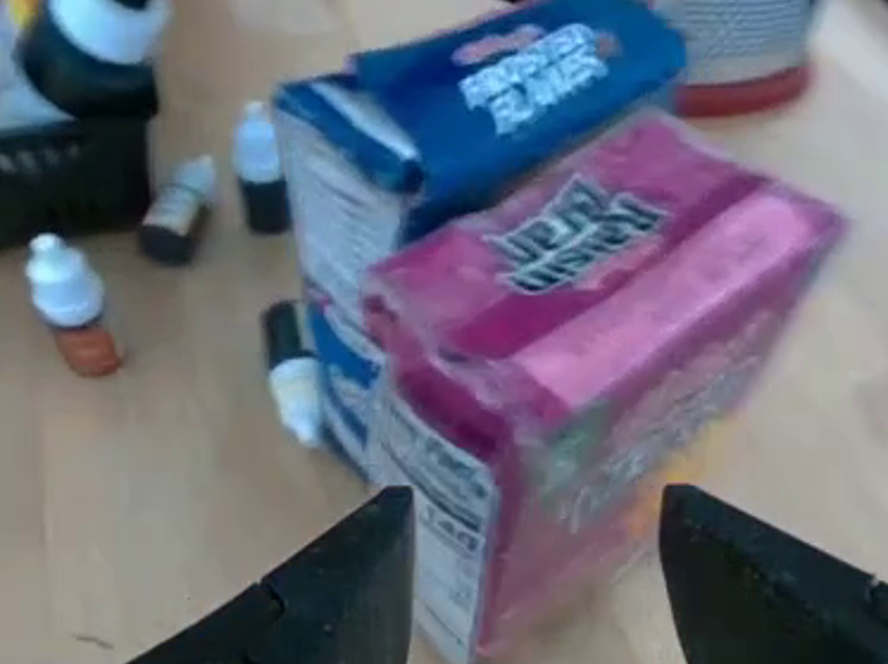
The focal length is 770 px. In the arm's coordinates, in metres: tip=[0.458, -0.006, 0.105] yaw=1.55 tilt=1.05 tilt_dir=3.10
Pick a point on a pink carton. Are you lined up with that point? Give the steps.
Pink carton: pixel (601, 332)
Going straight down, the gripper lands at: (530, 531)
Offset right in the image ≈ 0.009 m
Offset up in the image ≈ 0.021 m
Image right, in the arm's axes = (cos(yaw), sin(yaw)) = (cos(1.55), sin(1.55)) = (0.021, 1.000)
Image up, in the arm's axes = (-sin(yaw), cos(yaw)) = (-1.000, 0.021)
Move = offset right × image right + offset up × image up = 0.009 × (0.021, 1.000) + 0.021 × (-1.000, 0.021) = (-0.021, 0.009) m
Target = tip + move = (0.458, -0.006) + (-0.021, 0.009) = (0.437, 0.003) m
Length of the move = √((-0.021)² + 0.009²) = 0.023 m
Lined up (within 0.02 m)? 0.023 ≥ 0.02, so no
